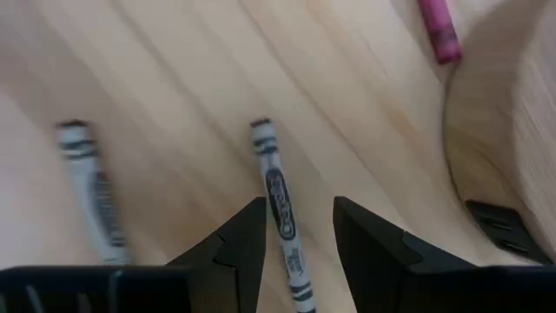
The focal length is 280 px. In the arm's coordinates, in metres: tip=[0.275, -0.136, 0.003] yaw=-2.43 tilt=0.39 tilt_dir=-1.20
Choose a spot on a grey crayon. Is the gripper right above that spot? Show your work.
Grey crayon: pixel (279, 198)
Spot straight below the gripper: (298, 201)
Gap right in the picture ≈ -0.009 m
Gap up in the picture ≈ 0.003 m
Picture right, in the arm's axes = (cos(yaw), sin(yaw)) = (cos(-2.43), sin(-2.43)) = (-0.757, -0.653)
Picture up, in the arm's axes = (-sin(yaw), cos(yaw)) = (0.653, -0.757)
Move = gap right × picture right + gap up × picture up = -0.009 × (-0.757, -0.653) + 0.003 × (0.653, -0.757) = (0.009, 0.004) m
Goal = tip + move = (0.275, -0.136) + (0.009, 0.004) = (0.284, -0.132) m
Length of the move = √(0.009² + 0.004²) = 0.010 m
Lined up (within 0.02 m)? 0.010 < 0.02, so yes
